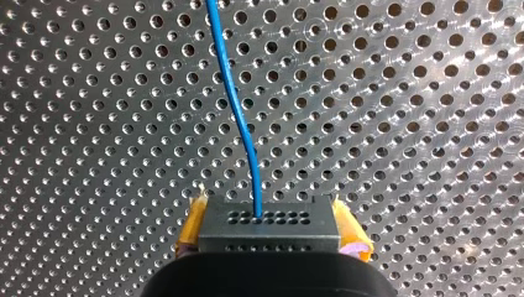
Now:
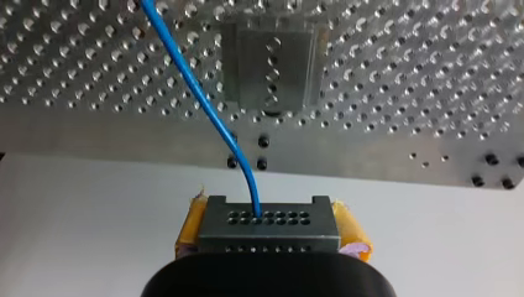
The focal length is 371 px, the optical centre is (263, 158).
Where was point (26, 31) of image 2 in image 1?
out of view
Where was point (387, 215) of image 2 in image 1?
out of view
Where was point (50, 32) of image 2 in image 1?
out of view
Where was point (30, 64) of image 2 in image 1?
out of view
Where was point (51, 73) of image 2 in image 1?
out of view
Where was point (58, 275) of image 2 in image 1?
out of view
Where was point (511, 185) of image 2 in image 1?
out of view
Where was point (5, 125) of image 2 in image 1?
out of view
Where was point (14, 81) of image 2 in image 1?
out of view
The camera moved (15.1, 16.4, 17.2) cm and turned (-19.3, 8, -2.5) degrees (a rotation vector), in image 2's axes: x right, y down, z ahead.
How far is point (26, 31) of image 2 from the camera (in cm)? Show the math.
Same point in image 1: out of view, so can't triangulate
Depth: about 27.7 cm
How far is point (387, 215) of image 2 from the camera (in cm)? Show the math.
Same point in image 1: out of view, so can't triangulate
Depth: about 41.1 cm
